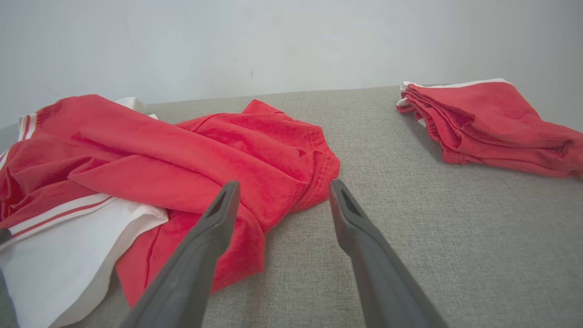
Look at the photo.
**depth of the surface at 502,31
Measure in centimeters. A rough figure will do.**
Around 45 centimeters.

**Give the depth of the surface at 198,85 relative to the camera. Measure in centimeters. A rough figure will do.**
It's roughly 56 centimeters from the lens.

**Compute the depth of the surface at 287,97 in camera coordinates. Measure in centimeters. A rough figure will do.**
That's 38 centimeters.

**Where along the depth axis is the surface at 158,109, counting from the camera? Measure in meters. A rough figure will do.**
Approximately 0.38 meters.

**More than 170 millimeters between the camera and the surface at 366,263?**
no

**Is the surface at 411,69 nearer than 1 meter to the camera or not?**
yes

